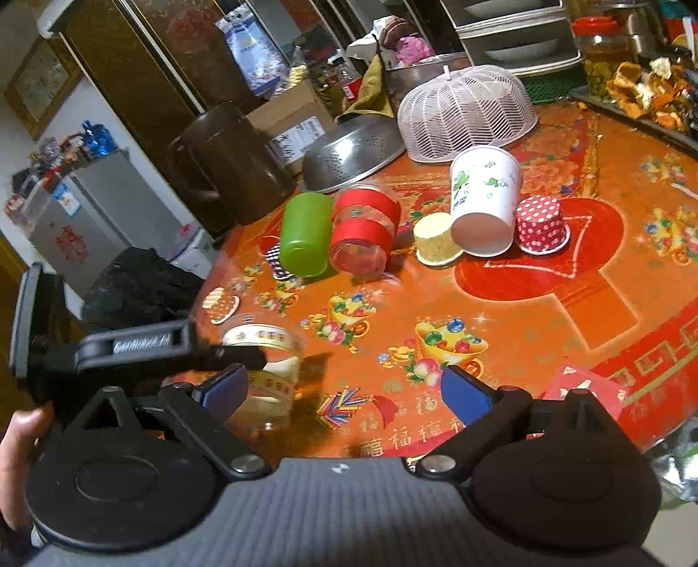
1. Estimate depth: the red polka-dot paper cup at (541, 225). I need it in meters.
0.209 meters
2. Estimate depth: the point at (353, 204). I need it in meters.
0.300 meters
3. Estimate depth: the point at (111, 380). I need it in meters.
0.150 meters
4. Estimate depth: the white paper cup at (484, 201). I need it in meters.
0.221 meters
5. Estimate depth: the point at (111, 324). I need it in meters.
0.990 meters
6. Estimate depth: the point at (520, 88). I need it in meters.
0.345 meters
